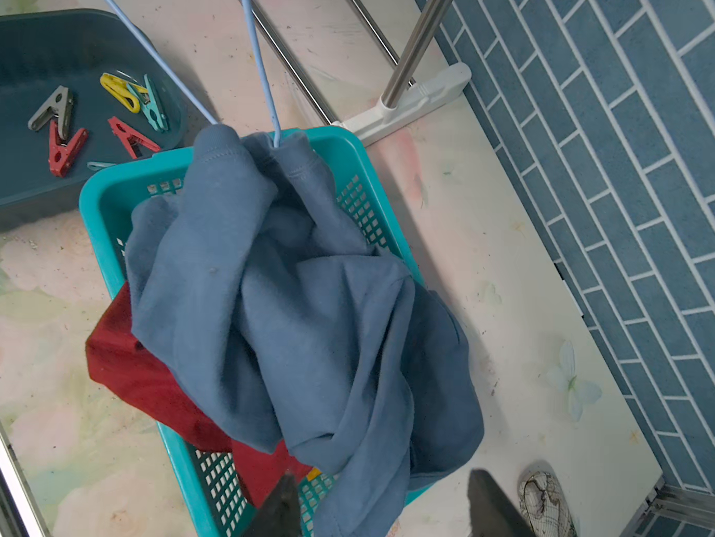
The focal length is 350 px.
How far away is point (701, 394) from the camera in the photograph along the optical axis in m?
0.469

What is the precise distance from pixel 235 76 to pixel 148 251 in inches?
13.16

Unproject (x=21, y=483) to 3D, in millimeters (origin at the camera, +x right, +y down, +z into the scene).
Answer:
(-295, 176, 316)

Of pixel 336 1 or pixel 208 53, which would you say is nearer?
pixel 208 53

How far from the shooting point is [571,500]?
0.490 meters

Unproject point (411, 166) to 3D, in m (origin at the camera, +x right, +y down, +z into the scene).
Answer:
(0.088, -0.147, 0.554)

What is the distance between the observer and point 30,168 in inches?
15.11

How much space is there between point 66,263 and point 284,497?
1.324 ft

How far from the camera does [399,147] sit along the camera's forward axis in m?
0.555

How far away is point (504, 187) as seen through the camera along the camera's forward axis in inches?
24.00

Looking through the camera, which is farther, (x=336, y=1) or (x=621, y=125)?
(x=336, y=1)

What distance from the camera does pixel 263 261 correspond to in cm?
22.9

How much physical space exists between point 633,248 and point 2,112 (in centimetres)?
78.2

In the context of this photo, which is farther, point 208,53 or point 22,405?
point 208,53

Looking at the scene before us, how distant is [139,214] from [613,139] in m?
0.561

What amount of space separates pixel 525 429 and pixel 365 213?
378 millimetres

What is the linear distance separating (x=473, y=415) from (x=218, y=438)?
242mm

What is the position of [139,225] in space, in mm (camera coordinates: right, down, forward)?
(-150, -27, 254)

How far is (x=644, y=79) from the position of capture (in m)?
0.420

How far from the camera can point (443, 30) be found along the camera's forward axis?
645mm

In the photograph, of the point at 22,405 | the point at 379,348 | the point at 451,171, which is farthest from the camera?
the point at 451,171

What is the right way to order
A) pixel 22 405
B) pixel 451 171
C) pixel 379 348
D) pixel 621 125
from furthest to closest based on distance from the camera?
pixel 451 171 > pixel 621 125 > pixel 22 405 > pixel 379 348

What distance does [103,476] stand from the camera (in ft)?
1.092
